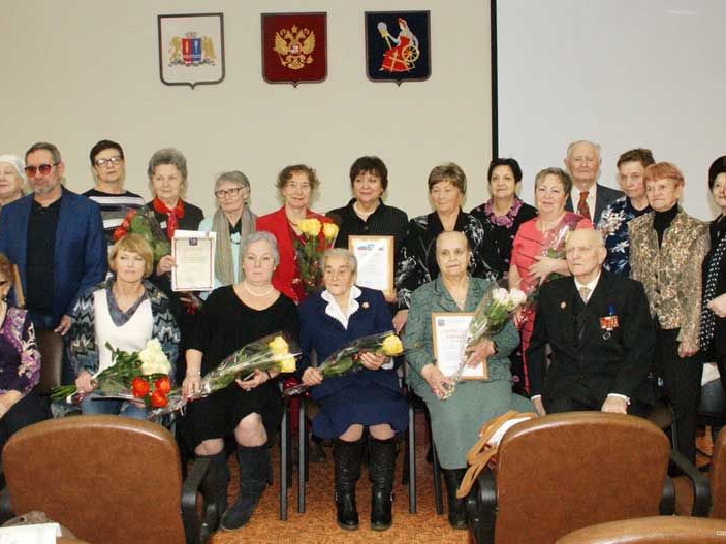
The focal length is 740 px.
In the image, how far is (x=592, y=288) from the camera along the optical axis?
3649 millimetres

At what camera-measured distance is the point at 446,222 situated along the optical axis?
4532 millimetres

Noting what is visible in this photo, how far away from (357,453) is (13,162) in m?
2.75

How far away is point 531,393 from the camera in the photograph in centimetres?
380

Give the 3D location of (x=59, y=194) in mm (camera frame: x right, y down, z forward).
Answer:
(-1767, -451, 4331)

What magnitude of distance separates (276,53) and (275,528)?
458 centimetres

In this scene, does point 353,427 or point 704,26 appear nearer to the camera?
point 353,427

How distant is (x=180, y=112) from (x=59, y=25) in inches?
54.2

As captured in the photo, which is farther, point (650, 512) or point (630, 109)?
point (630, 109)

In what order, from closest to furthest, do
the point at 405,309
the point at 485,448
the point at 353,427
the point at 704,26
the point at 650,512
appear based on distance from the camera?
the point at 650,512, the point at 485,448, the point at 353,427, the point at 405,309, the point at 704,26

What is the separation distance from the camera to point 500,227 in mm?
4540

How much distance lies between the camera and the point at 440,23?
681cm

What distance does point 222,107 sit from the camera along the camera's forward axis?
7.01 meters

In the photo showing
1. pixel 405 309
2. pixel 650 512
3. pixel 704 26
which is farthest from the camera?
pixel 704 26

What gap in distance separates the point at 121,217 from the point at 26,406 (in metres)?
1.39

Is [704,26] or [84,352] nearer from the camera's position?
[84,352]

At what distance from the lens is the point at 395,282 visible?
445 centimetres

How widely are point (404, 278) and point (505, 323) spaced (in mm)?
867

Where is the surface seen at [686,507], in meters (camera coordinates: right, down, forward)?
(1.15, 0.84, 2.65)

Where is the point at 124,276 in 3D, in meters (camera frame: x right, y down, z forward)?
(-1.22, 0.02, 3.81)

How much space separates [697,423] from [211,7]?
211 inches

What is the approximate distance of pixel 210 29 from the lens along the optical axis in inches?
270

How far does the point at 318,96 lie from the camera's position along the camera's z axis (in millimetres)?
6988
